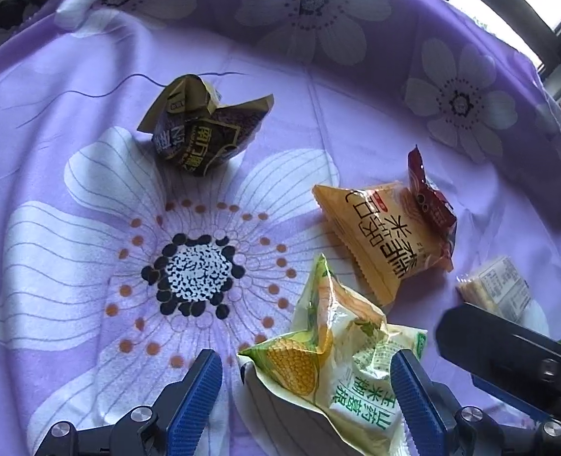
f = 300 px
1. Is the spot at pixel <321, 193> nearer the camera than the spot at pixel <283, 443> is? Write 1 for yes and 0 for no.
0
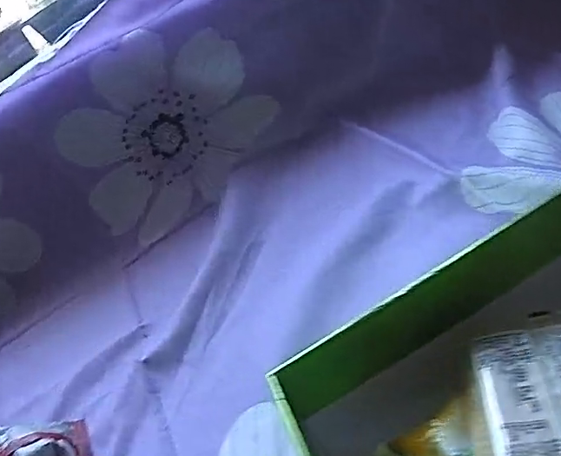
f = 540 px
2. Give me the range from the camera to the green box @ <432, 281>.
~22 centimetres
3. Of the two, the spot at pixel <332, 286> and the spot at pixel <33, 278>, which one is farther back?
The spot at pixel <33, 278>
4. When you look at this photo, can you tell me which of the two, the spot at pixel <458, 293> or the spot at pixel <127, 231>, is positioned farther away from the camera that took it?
The spot at pixel <127, 231>
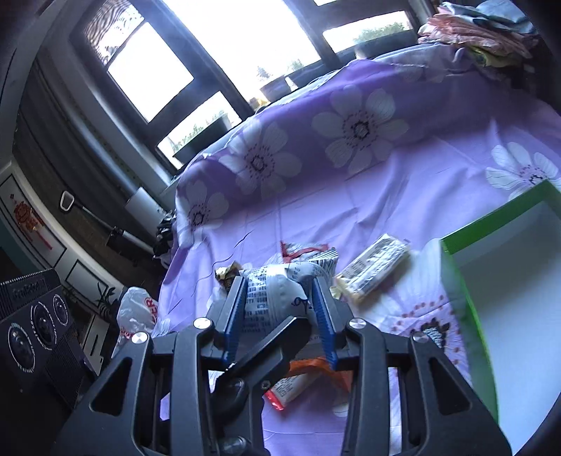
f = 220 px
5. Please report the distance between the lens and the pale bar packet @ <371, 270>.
~26 centimetres
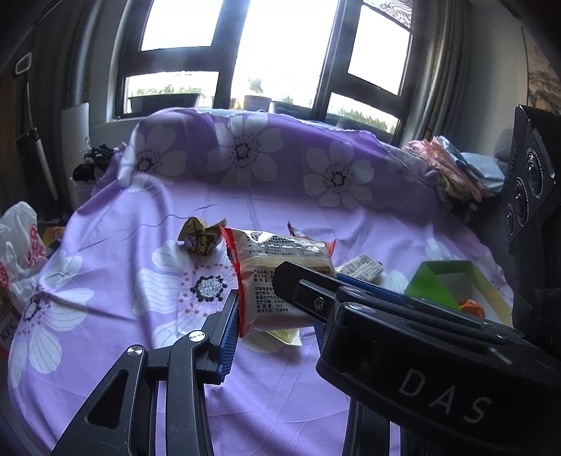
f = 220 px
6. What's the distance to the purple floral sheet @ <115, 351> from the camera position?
~16 centimetres
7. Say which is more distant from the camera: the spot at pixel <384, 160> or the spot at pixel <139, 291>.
The spot at pixel <384, 160>
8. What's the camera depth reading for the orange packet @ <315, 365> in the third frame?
~18 centimetres
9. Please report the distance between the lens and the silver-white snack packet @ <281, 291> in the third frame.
~11 centimetres
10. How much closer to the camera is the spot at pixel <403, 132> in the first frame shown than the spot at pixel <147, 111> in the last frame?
61 centimetres
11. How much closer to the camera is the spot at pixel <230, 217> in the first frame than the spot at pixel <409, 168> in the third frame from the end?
22 centimetres
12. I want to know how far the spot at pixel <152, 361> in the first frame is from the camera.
~11 centimetres
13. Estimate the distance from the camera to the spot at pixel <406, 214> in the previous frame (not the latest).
~30 centimetres
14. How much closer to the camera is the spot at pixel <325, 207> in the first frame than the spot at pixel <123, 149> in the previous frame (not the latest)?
87 centimetres
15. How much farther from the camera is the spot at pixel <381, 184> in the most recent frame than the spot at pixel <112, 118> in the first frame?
44 centimetres
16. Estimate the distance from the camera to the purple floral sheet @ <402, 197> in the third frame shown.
~32 centimetres
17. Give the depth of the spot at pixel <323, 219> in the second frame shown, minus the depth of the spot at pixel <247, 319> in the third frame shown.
29 centimetres
